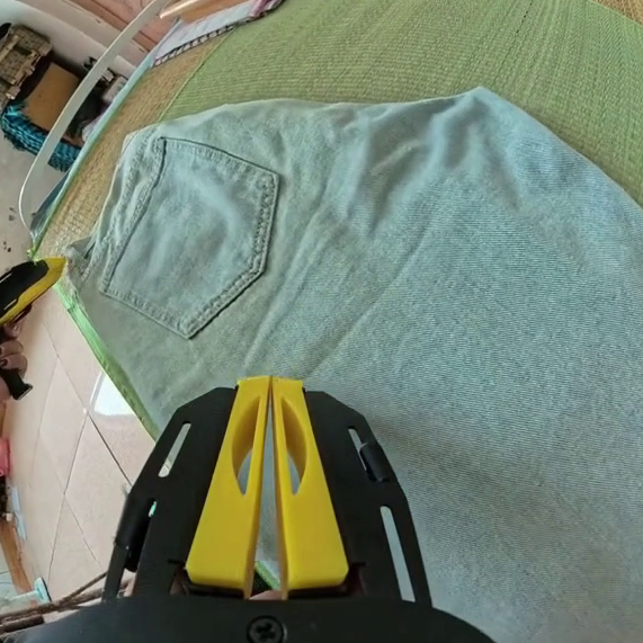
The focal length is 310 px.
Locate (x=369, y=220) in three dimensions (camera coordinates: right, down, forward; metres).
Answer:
(0.035, -0.071, 0.221)

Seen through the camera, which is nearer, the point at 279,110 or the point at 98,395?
the point at 279,110

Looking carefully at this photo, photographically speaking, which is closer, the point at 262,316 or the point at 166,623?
the point at 166,623

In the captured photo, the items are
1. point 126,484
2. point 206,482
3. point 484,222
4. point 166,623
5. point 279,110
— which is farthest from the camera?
point 126,484

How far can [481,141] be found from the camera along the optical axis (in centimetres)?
19.6

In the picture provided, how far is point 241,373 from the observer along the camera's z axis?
22.3 centimetres

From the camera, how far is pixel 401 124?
214 mm

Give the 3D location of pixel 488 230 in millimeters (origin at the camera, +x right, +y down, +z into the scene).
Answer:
(104, -60, 184)

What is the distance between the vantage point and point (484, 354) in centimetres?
16.9

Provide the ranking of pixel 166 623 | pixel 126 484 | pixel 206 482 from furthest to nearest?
pixel 126 484
pixel 206 482
pixel 166 623

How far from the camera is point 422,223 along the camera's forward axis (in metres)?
0.204

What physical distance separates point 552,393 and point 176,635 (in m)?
0.192

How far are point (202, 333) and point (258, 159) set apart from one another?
6.35 inches

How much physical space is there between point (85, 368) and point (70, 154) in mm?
1464

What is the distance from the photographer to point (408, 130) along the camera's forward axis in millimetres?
214

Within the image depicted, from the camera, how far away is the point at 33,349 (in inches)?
71.71

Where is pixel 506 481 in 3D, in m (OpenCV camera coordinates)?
(0.105, 0.080, 0.144)

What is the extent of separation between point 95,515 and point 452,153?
181.6 centimetres

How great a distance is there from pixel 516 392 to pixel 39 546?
9.920 ft

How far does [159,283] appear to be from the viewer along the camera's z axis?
0.283 metres

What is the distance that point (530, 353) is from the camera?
0.159m

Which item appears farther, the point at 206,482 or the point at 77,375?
the point at 77,375

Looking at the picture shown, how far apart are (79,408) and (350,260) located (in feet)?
5.792
